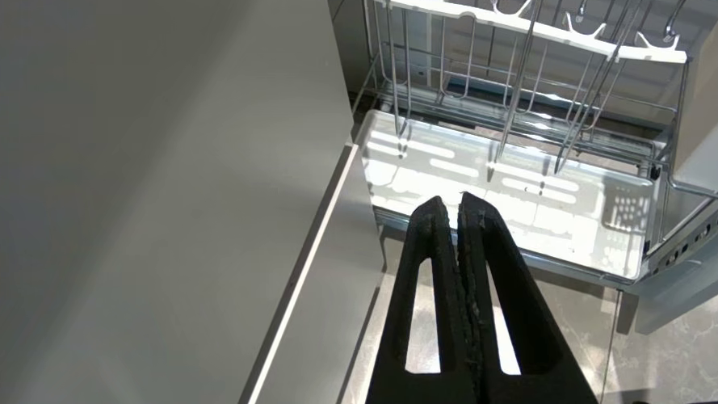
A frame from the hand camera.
Of pixel (289, 154) and pixel (287, 350), the more distant from the viewpoint is pixel (287, 350).
Comparing how far pixel (60, 284) and pixel (165, 353) are from the camera, the nearer is pixel (60, 284).
From where the picture was taken, pixel (115, 11) is about 19.2 cm away.
Pixel (19, 138) sits 16.7 cm from the camera.
